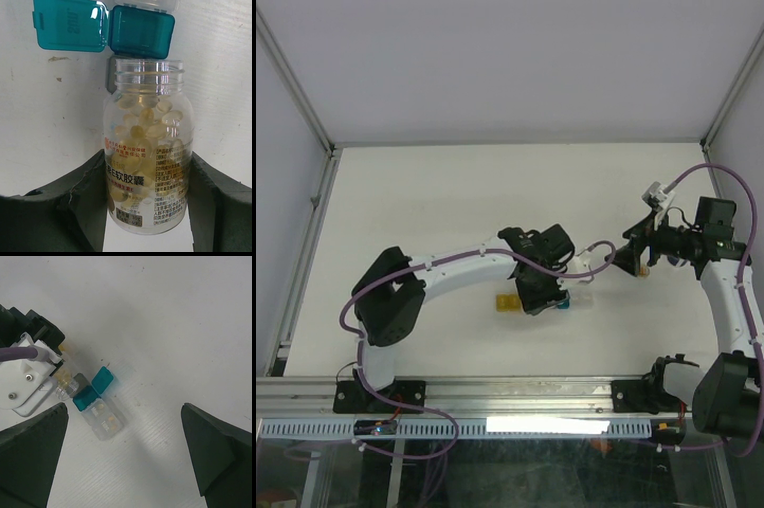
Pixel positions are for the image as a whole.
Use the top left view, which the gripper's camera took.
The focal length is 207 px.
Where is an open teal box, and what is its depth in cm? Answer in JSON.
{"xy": [140, 31], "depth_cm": 12.6}
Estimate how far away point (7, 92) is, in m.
0.168
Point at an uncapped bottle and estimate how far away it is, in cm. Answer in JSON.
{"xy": [148, 120], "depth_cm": 9.4}
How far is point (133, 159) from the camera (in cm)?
9.8
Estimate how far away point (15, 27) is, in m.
0.143
